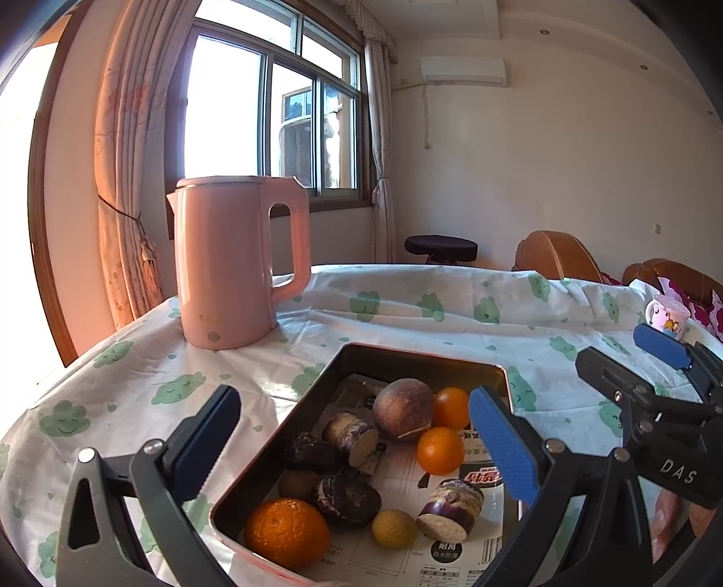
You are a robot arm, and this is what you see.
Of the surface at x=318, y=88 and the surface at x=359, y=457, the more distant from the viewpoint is the surface at x=318, y=88.
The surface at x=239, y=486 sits 11.7 centimeters from the camera.
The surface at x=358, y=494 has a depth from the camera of 13.4 centimeters.
